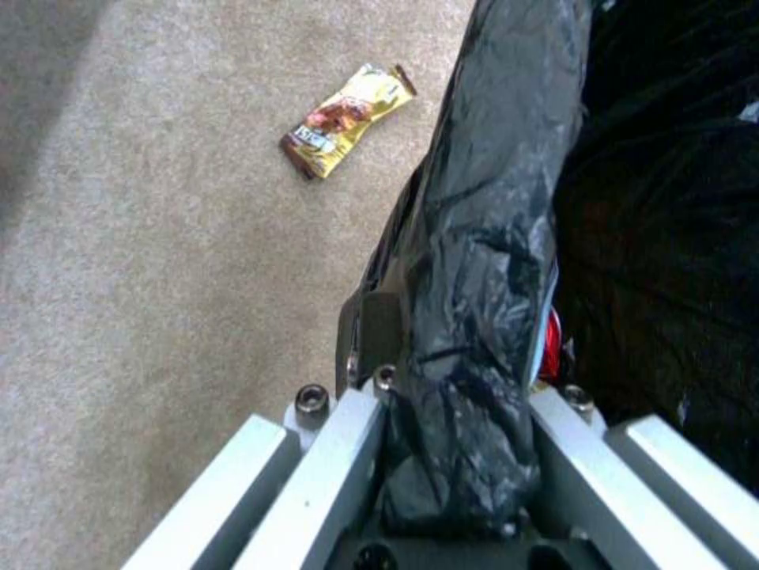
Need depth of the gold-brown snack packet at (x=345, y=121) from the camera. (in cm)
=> 53.6
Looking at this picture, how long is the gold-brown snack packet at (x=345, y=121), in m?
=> 0.198
